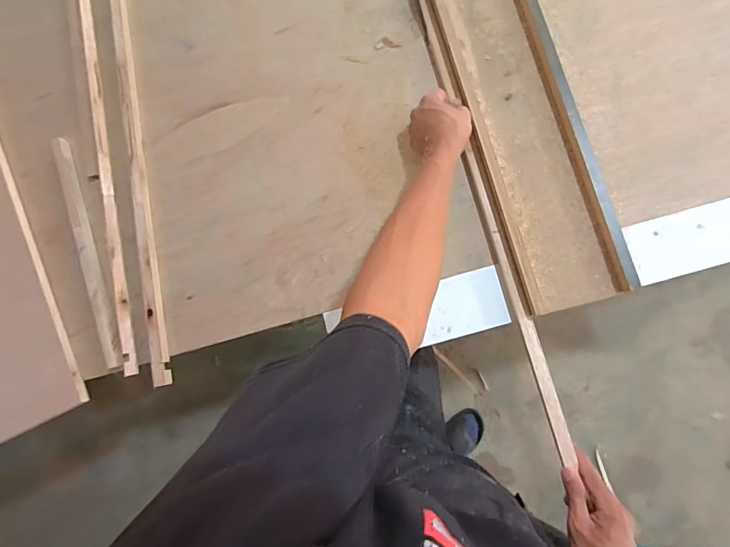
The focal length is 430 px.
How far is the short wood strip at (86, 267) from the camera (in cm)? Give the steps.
Edges: (58, 138), (116, 370)
Actual size ≈ 35.7 cm
Size in the image = √((116 − 58)² + (370 − 138)²) = 239 px
Distance from the camera = focal length × actual size ÷ size in the image = 430 × 35.7 ÷ 239 = 64.2 cm
